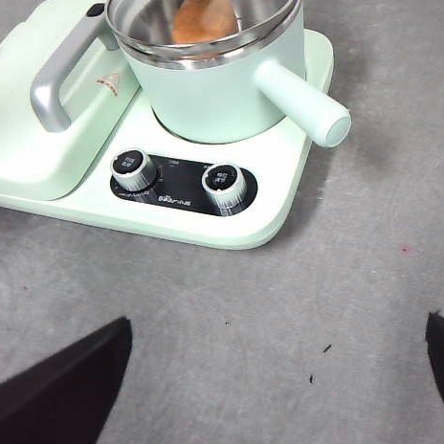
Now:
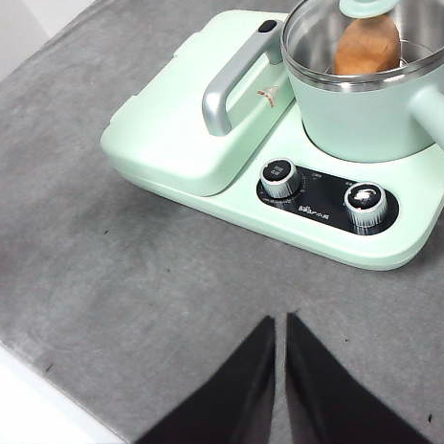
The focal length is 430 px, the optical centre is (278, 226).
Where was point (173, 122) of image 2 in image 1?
[2, 123]
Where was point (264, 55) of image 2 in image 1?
[98, 40]
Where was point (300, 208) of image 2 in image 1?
[160, 198]
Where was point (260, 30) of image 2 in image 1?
[89, 14]
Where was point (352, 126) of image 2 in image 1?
[199, 108]
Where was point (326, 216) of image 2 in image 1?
[188, 203]
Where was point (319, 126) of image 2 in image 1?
[169, 110]
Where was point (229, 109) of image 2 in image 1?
[65, 102]
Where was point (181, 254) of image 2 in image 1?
[38, 267]
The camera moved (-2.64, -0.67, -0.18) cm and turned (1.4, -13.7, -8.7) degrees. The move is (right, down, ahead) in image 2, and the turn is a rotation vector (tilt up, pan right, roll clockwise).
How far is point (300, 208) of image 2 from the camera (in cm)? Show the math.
Match in image 1: (160, 198)
Lens distortion: small
Without the rotation = (160, 198) rotated by (-1.4, 13.7, 8.7) degrees = (270, 200)
Parallax in x = 270 - 300 = -30 px
Pixels from centre = 270 - 278 = -8 px
Depth = (focal length * move right - pixels from centre * move ahead) / parallax = (430 * (-2.64) - (-8) * (-0.18)) / (-30) = (-1135.2 - 1.44) / (-30) = -1136.64 / (-30) = 37.9 cm
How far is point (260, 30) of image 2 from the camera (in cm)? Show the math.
Match in image 1: (89, 14)
Lens distortion: small
Without the rotation = (89, 14) rotated by (-1.4, 13.7, 8.7) degrees = (233, 23)
Parallax in x = 233 - 260 = -27 px
Pixels from centre = 233 - 278 = -45 px
Depth = (focal length * move right - pixels from centre * move ahead) / parallax = (430 * (-2.64) - (-45) * (-0.18)) / (-27) = (-1135.2 - 8.1) / (-27) = -1143.3 / (-27) = 42.3 cm
